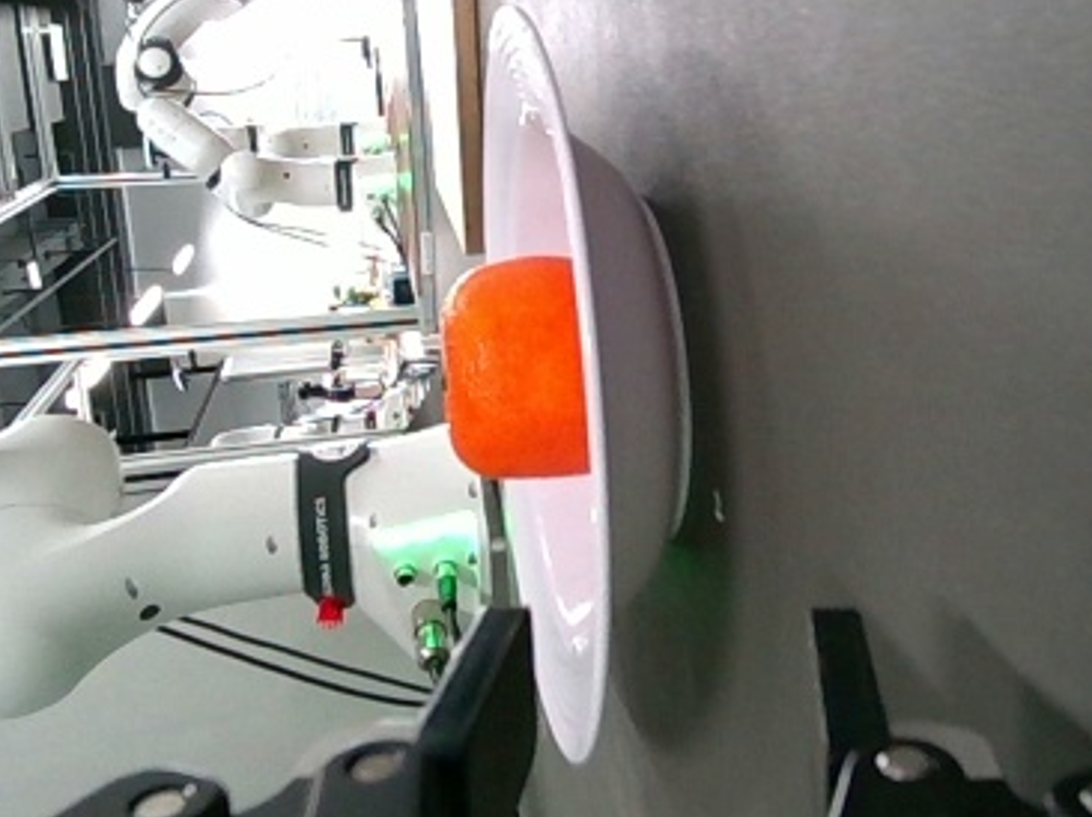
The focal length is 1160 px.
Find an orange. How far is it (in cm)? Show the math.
Location: (520, 371)
Edges: (507, 259), (520, 479)
Apparent size = sqrt((520 - 507)^2 + (479 - 259)^2) = 220 px
True size ≈ 6.3 cm
Depth = focal length * true size / apparent size = 1160 * 6.3 / 220 = 33.2 cm
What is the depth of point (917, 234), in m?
0.172
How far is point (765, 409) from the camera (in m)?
0.246
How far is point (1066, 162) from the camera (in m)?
0.135
